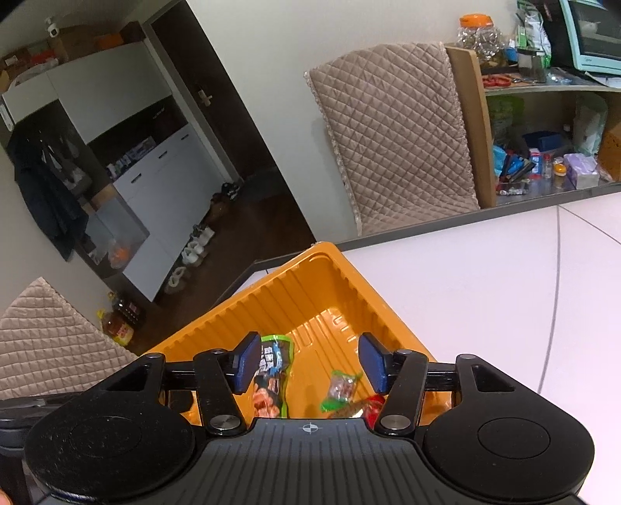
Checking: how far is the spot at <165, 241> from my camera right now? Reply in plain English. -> It's about 2065 mm away.
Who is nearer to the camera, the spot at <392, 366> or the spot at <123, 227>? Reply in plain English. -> The spot at <392, 366>, it seems.
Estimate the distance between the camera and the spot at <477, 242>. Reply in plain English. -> It's about 304 mm away.
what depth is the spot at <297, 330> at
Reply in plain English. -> Its depth is about 320 mm.
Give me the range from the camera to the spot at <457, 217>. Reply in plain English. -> That's 342 mm.
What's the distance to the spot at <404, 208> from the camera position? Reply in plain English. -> The camera is 932 mm from the spot at <404, 208>.
